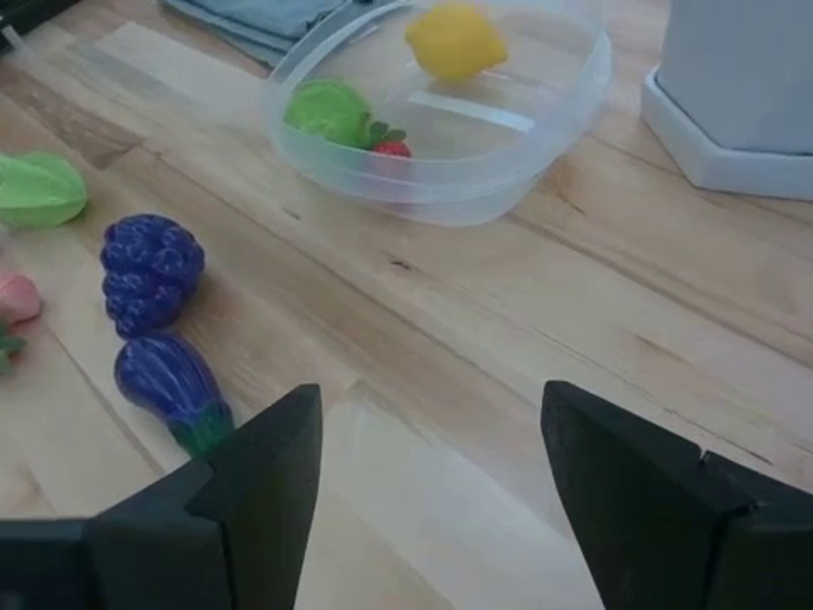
Q1. Measured horizontally, which side edge of the photo is a longer distance from the eggplant: left or right?
A1. Right

Q2. In the camera image, the tupperware is absent from which side of the eggplant: right or left?
A2. Left

Q3. With scissors working up from the picture's bottom, which of the tupperware or the eggplant do they reach first?
A3. The eggplant

Q4. If the image gets a direction arrow showing which way the tupperware must move to reach the gripper, does it point left or right?
A4. Left

